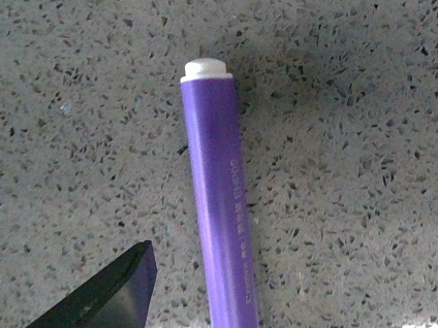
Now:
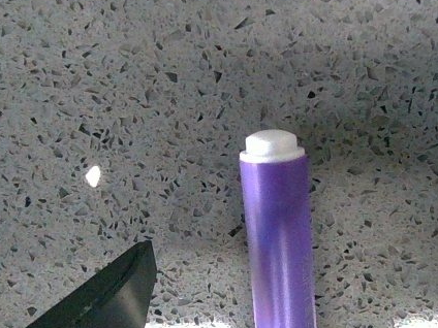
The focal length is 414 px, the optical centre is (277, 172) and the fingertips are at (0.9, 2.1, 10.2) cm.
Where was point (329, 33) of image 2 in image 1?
out of view
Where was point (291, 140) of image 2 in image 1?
[220, 65]
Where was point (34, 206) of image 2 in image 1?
[17, 136]
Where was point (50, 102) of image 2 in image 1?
[30, 47]
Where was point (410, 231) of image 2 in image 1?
[324, 145]
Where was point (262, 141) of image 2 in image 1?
[197, 64]
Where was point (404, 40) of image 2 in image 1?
out of view
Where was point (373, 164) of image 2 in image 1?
[291, 89]
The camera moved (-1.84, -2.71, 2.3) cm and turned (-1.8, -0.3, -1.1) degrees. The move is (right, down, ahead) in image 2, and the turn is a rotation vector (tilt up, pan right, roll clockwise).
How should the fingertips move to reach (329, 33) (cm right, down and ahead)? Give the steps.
In image 1: out of view, so can't triangulate
Estimated depth ≈ 9.7 cm
Right of the camera = (x - centre x) * depth / focal length = (329 - 277) * 9.7 / 414 = 1.2 cm
Down from the camera = (y - centre y) * depth / focal length = (33 - 172) * 9.7 / 414 = -3.3 cm
From the fingertips = (right, down, depth) - fingertips = (1.2, -3.3, 9.7) - (0.9, 2.1, 10.2) = (0.3, -5.4, -0.5) cm
Would the fingertips close on that exact spot? no
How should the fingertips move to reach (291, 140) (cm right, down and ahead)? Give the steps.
In image 1: (220, 65)
Lens distortion: small
Without the rotation = (220, 65) rotated by (1.8, 0.3, 1.1) degrees = (224, 50)
Shift in y = 50 - 140 = -90 px
Pixels from centre = 50 - 172 = -122 px
Depth = (focal length * move down - pixels from centre * move ahead) / shift = (414 * (-2.71) - (-122) * 2.3) / (-90) = (-1121.94 - (-280.6)) / (-90) = -841.34 / (-90) = 9.3 cm
Right of the camera = (x - centre x) * depth / focal length = (291 - 277) * 9.3 / 414 = 0.3 cm
Down from the camera = (y - centre y) * depth / focal length = (140 - 172) * 9.3 / 414 = -0.7 cm
From the fingertips = (right, down, depth) - fingertips = (0.3, -0.7, 9.3) - (0.9, 2.1, 10.2) = (-0.6, -2.8, -0.9) cm
Would the fingertips close on that exact spot? no
